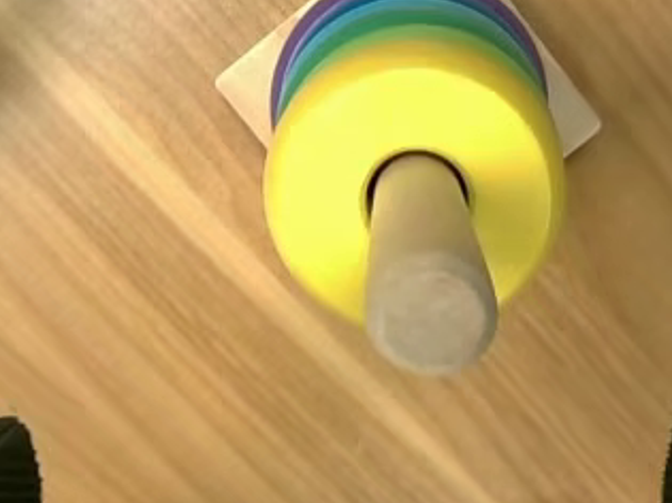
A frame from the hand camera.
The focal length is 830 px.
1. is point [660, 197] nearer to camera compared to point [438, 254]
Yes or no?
No
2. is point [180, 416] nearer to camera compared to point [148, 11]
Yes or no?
No
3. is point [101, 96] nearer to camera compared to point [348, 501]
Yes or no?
Yes
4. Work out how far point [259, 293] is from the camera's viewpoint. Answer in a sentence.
The camera sees point [259, 293] at a depth of 28.6 cm.
